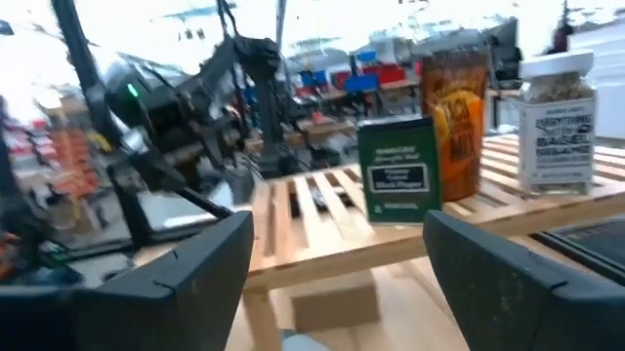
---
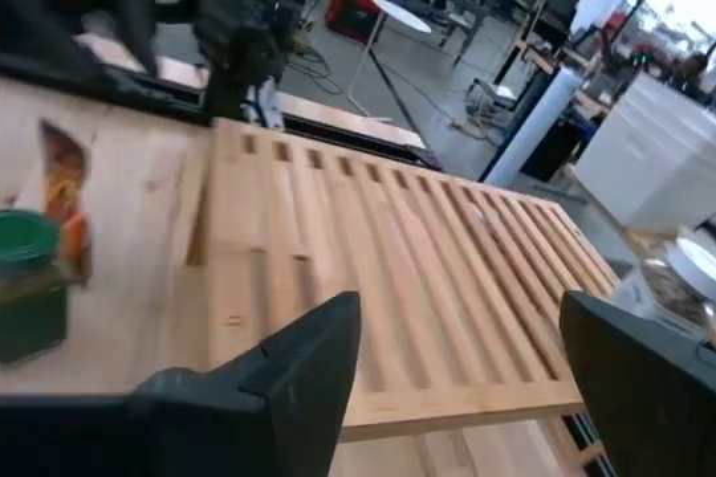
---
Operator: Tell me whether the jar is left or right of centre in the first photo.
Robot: right
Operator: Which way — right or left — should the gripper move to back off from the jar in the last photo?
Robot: right
